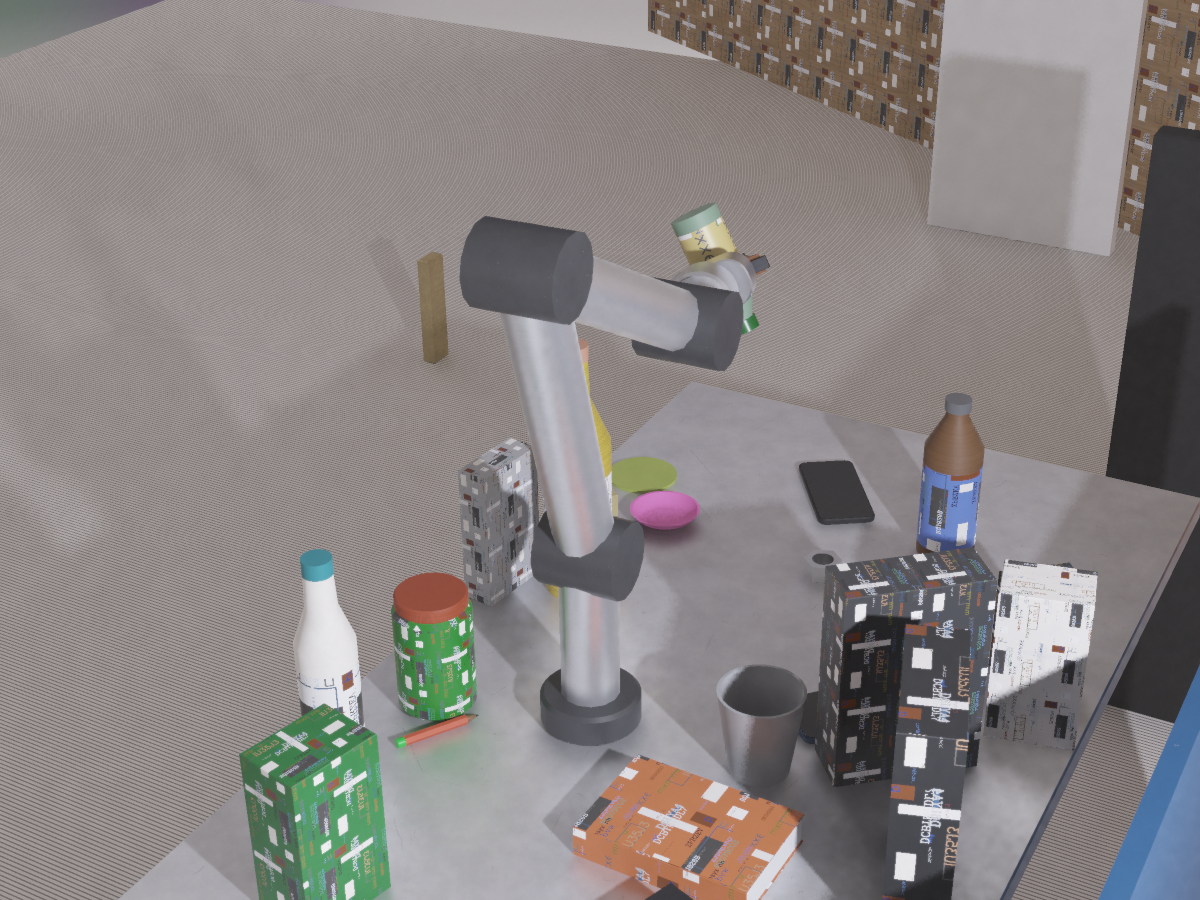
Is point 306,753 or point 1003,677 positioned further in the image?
point 1003,677

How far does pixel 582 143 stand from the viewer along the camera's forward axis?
5.798 m

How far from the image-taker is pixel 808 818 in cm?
168.1

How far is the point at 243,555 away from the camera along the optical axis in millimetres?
3623

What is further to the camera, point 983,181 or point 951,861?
point 983,181

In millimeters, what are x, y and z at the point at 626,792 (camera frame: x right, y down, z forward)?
(25, 319, 1667)

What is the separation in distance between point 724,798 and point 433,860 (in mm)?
273

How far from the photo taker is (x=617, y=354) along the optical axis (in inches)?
173.99

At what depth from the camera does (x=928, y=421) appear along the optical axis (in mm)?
4090

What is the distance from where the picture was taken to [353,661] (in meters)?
1.703

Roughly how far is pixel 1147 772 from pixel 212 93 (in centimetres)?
441.5

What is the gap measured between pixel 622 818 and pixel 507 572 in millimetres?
439

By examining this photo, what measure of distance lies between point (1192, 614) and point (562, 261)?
1.903m

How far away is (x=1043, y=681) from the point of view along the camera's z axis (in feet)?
5.693

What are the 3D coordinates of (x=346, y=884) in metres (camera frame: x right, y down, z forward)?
(-0.220, 0.378, 1.557)

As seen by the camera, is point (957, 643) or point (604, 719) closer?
point (957, 643)

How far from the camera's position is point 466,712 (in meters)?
1.831
